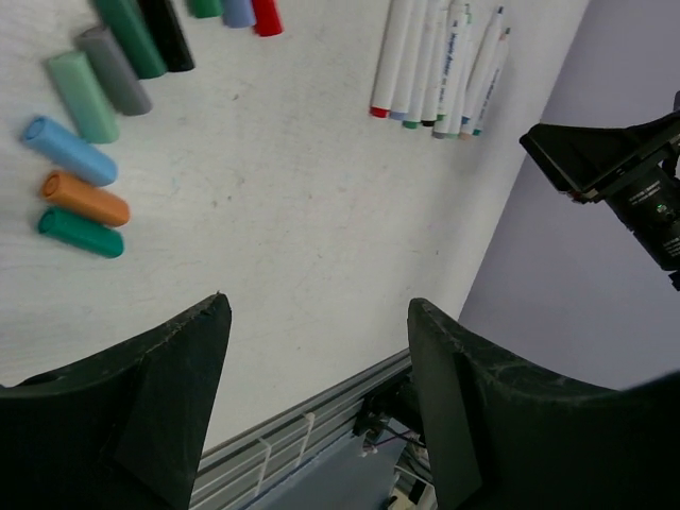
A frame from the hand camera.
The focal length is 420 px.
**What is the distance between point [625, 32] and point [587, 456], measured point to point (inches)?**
approx 34.8 inches

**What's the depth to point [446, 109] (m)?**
That's 0.380 metres.

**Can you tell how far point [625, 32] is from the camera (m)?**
About 0.689 metres from the camera.

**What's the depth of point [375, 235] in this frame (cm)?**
Roughly 39.1 centimetres from the viewpoint.

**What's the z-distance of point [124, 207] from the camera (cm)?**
That's 17.4 centimetres.

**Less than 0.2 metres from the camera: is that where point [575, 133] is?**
Nope.

